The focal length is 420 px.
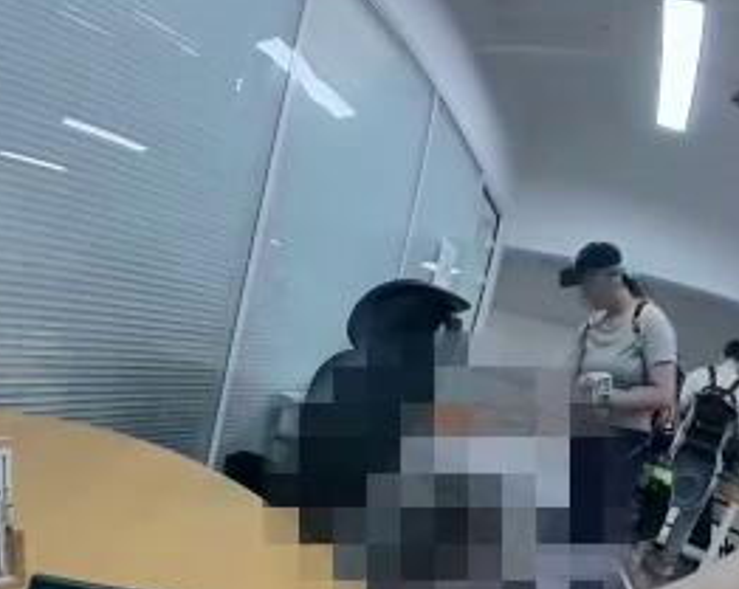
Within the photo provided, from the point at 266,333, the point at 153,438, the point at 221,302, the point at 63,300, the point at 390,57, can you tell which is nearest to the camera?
the point at 63,300

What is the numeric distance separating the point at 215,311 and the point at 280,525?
0.888 metres

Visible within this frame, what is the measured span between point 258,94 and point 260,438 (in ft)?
4.162

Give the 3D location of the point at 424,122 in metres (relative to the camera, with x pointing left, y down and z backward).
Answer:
(-0.332, -0.973, -2.552)

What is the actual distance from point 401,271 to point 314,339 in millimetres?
873

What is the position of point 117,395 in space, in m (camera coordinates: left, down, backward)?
(0.682, 0.256, -1.002)

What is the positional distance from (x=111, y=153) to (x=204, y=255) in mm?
414

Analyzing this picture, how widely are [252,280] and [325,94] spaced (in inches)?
32.06

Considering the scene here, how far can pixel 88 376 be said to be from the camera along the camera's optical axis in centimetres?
92.0

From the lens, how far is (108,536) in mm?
378

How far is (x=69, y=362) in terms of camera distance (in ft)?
2.845

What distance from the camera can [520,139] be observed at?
14.993ft

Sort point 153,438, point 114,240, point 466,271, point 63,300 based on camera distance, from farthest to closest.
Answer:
point 466,271 > point 153,438 > point 114,240 > point 63,300

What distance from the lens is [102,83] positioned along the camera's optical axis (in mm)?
901

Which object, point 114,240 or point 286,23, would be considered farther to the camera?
point 286,23

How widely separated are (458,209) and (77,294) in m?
2.781

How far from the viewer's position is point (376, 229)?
2216mm

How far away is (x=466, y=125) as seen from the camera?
3.157 m

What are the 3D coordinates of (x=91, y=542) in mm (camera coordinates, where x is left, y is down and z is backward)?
(306, 275, -354)

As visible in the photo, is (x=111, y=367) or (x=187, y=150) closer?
(x=111, y=367)

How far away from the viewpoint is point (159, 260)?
1104 millimetres

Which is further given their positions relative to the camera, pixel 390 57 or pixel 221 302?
pixel 390 57

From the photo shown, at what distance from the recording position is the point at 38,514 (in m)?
0.363
